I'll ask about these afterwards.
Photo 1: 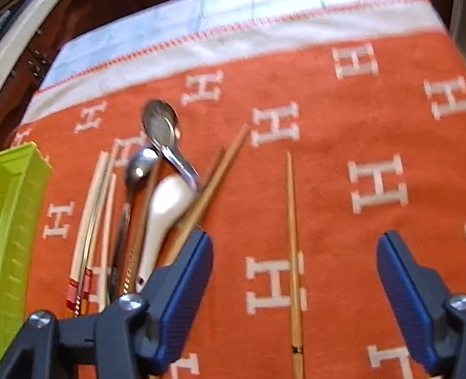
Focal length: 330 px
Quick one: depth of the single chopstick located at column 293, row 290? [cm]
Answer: 23.4 centimeters from the camera.
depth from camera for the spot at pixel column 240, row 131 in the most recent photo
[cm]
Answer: Approximately 31.7 centimeters.
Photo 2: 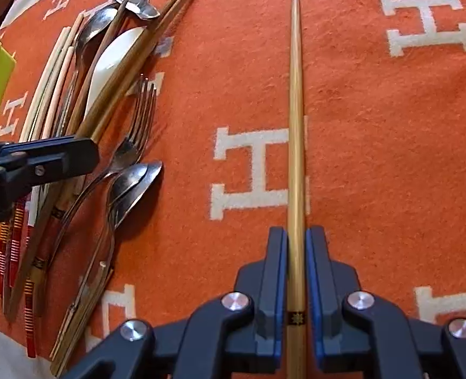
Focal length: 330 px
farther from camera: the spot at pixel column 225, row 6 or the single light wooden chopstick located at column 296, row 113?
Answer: the spot at pixel column 225, row 6
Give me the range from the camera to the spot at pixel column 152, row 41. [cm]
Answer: I'd say 18.8 centimeters.
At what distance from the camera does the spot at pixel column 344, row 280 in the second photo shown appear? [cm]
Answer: 8.7 centimeters, roughly.
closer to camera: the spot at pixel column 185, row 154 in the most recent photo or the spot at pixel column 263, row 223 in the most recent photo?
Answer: The spot at pixel column 263, row 223 in the most recent photo is in front.
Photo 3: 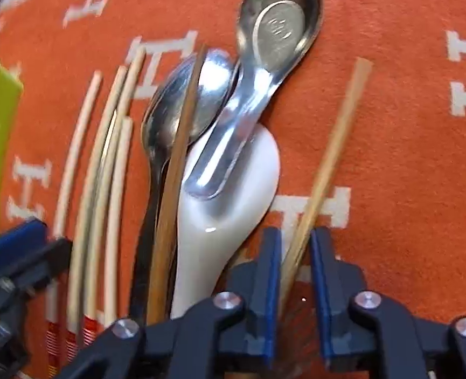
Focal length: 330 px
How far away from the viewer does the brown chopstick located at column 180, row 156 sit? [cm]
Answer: Its depth is about 13.2 centimeters.
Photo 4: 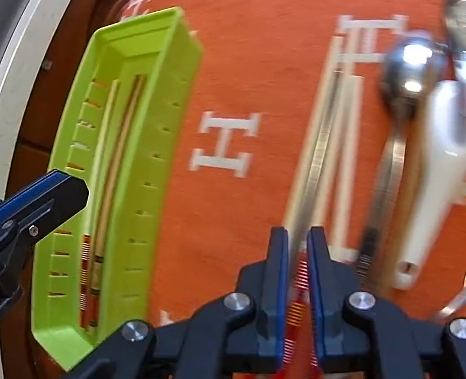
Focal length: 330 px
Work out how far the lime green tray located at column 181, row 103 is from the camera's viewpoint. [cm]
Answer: 24.4 centimeters.
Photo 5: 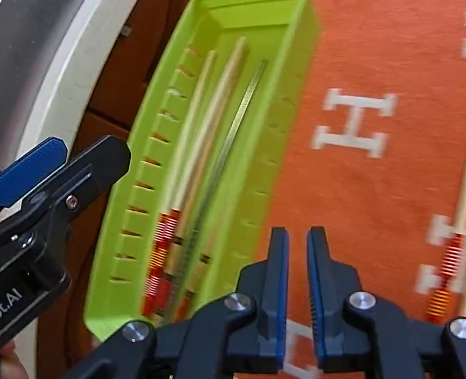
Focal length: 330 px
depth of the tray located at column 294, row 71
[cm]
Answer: About 20.1 centimeters.
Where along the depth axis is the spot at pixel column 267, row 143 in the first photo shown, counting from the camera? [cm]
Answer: Around 30.2 centimeters.
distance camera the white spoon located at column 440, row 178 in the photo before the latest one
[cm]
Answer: Looks like 13.9 centimeters.
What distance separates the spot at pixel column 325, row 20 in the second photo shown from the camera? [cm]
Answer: Looks like 15.2 centimeters.
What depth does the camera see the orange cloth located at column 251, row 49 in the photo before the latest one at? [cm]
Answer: I'd say 22.9 centimeters.
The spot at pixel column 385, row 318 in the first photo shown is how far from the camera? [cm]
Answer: Roughly 20.3 centimeters from the viewpoint.
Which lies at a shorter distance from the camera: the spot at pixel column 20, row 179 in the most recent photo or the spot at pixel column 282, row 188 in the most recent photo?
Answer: I'd say the spot at pixel column 20, row 179 in the most recent photo.
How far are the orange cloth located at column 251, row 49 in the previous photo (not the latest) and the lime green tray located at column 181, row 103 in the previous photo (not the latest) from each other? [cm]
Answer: Around 6.7 centimeters, point to point.
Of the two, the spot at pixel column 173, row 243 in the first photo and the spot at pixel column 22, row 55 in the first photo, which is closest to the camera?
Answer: The spot at pixel column 173, row 243 in the first photo, it seems.
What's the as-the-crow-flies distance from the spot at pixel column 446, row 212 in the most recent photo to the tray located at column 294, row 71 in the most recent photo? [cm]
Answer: approx 12.9 centimeters
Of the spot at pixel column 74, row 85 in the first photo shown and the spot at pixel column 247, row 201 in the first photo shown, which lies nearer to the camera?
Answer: The nearer one is the spot at pixel column 247, row 201 in the first photo shown.
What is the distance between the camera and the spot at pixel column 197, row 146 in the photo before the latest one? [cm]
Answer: 23.7 centimeters from the camera.
